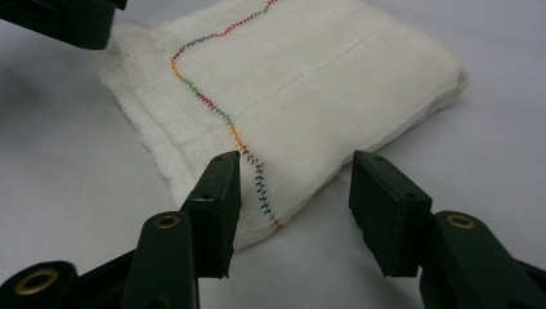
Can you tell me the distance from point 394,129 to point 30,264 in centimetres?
16.3

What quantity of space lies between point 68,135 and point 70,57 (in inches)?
2.94

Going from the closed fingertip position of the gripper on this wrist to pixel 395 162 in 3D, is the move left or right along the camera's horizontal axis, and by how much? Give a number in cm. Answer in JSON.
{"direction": "right", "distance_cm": 4.0}

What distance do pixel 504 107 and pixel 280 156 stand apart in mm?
108

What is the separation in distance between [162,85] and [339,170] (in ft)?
0.37

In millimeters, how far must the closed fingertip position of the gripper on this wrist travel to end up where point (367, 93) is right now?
44

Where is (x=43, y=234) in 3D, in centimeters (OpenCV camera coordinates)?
(-10.6, 3.7, 12.9)

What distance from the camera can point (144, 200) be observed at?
130mm

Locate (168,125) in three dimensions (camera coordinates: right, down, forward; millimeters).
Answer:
(-52, -14, 139)

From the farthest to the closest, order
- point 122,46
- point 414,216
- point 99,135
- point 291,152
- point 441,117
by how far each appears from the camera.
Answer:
point 122,46
point 99,135
point 441,117
point 291,152
point 414,216

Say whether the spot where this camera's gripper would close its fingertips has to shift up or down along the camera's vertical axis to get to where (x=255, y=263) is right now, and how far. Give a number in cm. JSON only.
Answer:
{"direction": "down", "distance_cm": 3.6}

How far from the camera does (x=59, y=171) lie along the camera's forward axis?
14.6 cm

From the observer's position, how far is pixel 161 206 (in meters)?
0.12

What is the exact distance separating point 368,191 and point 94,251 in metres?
0.12

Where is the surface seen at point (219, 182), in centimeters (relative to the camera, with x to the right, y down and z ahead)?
(-1.4, 0.7, 7.5)

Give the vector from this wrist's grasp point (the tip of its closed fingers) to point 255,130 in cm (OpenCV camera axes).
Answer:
(-1.6, -1.6, 0.0)

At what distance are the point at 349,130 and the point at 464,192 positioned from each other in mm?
53

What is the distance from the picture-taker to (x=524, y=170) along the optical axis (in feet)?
0.36

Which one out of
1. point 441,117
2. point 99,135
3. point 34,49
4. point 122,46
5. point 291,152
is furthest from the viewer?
point 34,49

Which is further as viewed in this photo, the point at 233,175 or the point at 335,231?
the point at 335,231

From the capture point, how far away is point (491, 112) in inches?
4.94

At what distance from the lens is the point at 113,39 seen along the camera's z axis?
0.18 meters

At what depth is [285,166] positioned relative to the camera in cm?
9.9

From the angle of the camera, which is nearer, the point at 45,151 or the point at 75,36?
the point at 75,36

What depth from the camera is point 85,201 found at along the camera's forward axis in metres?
0.13

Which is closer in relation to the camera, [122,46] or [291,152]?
[291,152]

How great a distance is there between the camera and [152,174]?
0.447ft
